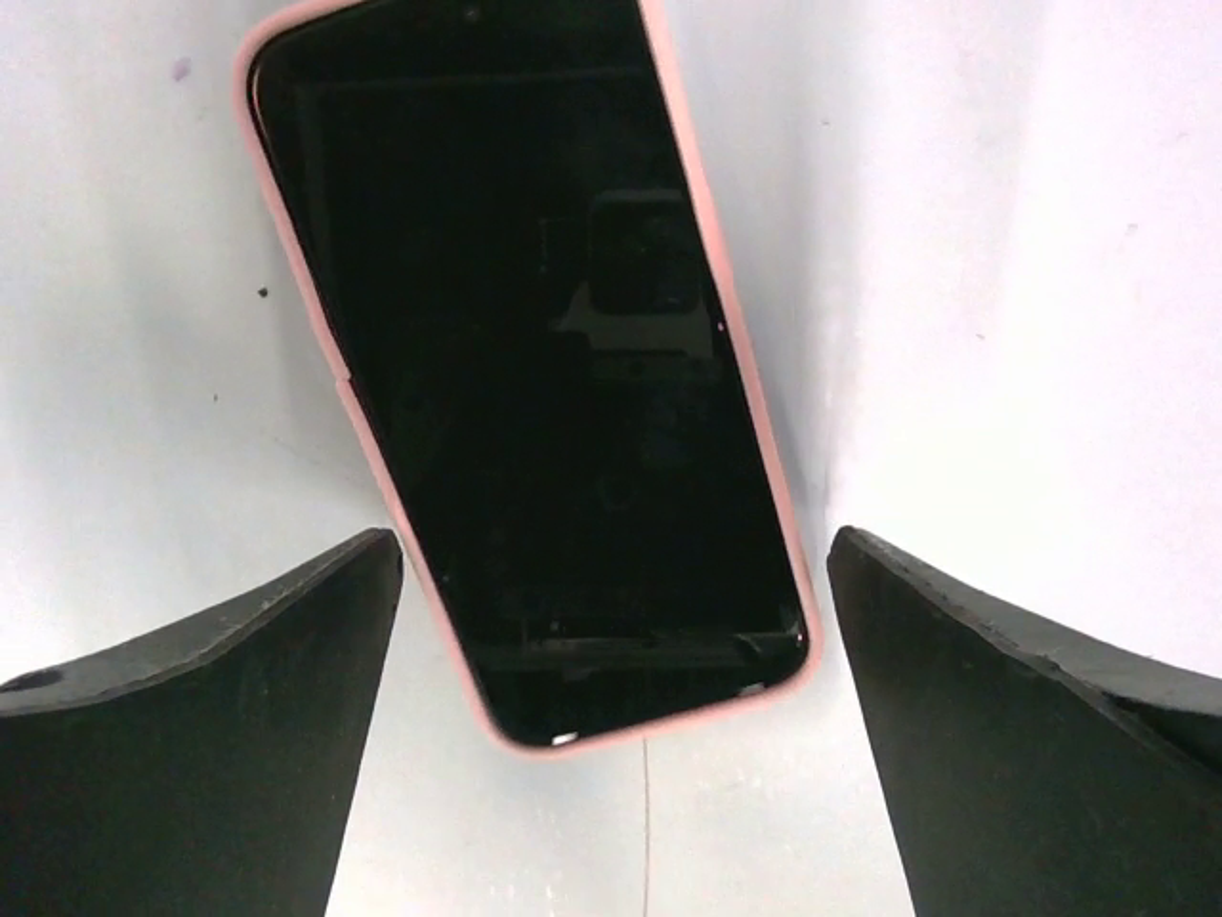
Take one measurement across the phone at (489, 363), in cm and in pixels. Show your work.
Real size ~ 7.7 cm
Endpoints: (344, 402), (735, 299)
Size in the image = sqrt((735 - 344)**2 + (402 - 299)**2) = 404 px
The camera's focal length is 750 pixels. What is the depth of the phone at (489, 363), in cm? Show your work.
Distance = focal length * real size / size in the image = 750 * 7.7 / 404 = 14.3 cm
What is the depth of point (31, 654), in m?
0.17
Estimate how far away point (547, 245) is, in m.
0.14
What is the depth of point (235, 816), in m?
0.09
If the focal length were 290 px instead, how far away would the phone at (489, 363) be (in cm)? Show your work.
Distance = focal length * real size / size in the image = 290 * 7.7 / 404 = 5.5 cm
